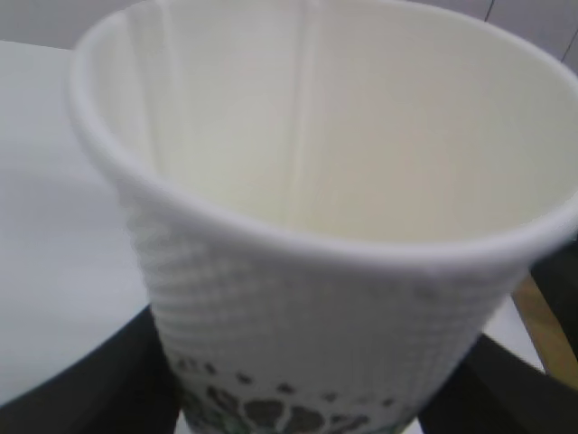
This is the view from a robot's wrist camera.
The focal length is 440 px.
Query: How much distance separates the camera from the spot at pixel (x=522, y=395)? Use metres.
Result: Approx. 0.063 metres
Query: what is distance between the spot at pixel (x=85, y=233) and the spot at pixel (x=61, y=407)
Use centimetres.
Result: Approx. 21.0 centimetres
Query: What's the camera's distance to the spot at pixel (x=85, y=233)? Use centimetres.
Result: Approx. 25.2 centimetres
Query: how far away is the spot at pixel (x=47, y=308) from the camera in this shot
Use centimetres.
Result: Approx. 21.2 centimetres
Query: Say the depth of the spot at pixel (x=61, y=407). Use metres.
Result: Approx. 0.060 metres
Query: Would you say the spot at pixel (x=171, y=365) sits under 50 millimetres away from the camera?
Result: No
